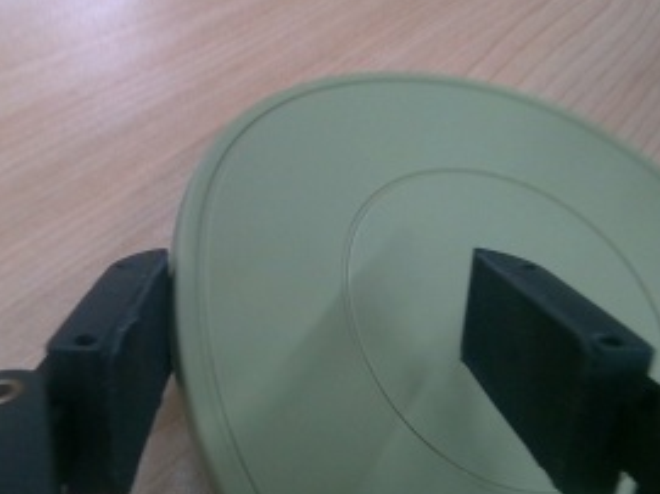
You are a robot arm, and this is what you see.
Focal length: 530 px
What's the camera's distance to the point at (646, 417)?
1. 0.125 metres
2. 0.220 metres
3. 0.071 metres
3
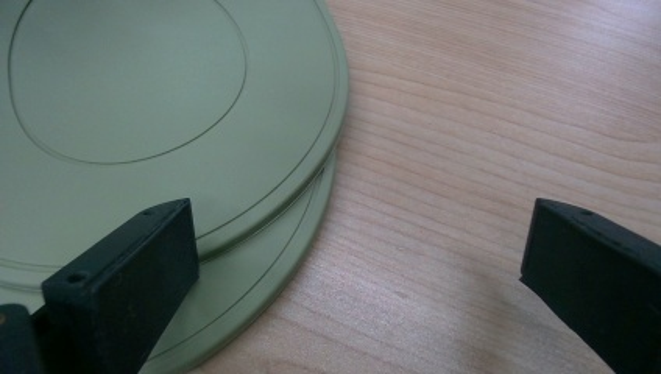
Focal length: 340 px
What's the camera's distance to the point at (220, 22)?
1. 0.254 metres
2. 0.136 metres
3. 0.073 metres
2
